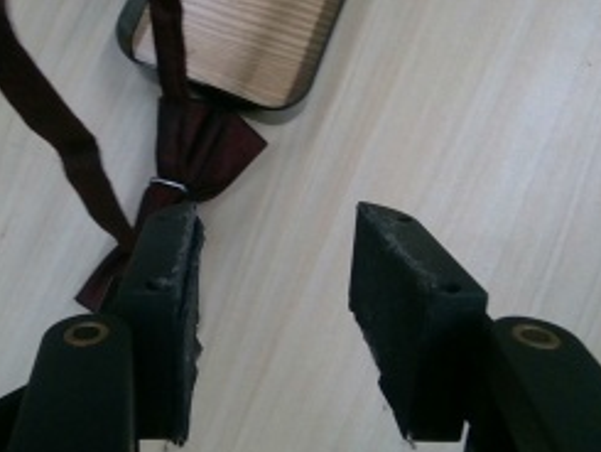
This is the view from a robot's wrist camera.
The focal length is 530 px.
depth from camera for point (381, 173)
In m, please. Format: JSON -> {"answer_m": 0.277}
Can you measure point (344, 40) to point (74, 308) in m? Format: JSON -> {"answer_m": 0.198}
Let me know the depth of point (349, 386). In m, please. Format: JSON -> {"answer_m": 0.268}
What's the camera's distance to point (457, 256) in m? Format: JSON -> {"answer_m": 0.276}
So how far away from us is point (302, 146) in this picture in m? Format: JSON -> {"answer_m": 0.275}
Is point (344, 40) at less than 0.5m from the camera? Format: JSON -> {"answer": true}
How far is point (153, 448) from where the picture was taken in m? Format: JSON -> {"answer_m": 0.260}
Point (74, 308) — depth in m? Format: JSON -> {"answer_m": 0.263}
